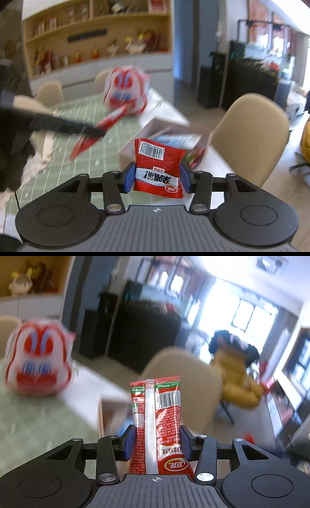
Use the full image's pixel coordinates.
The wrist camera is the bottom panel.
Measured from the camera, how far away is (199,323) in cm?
424.0

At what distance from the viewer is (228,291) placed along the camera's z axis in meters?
3.55

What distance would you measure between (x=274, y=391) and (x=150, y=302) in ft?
10.40

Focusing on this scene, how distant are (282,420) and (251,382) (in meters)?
1.04

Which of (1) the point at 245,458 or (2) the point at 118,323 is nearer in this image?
(1) the point at 245,458

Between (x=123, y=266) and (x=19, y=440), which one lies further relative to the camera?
(x=123, y=266)

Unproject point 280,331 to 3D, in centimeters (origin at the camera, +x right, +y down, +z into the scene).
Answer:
(321.9, -135.5, 323.3)

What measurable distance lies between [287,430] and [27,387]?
108.12 inches

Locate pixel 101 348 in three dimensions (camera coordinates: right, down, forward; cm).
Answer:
(-81.9, -51.7, 243.8)

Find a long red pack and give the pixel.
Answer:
(157, 420)

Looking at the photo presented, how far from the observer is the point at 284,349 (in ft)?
10.32

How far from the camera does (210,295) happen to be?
12.489 feet

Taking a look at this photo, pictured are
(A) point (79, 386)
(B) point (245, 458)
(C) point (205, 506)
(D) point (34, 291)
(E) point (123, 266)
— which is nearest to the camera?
(C) point (205, 506)

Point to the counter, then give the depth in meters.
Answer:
[22, 420], 0.306 meters

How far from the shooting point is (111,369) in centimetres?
228.9

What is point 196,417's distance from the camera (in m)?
0.73

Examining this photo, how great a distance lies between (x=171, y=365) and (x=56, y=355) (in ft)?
1.74

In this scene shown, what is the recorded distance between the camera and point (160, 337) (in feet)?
6.75

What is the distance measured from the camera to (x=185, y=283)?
10.604 feet
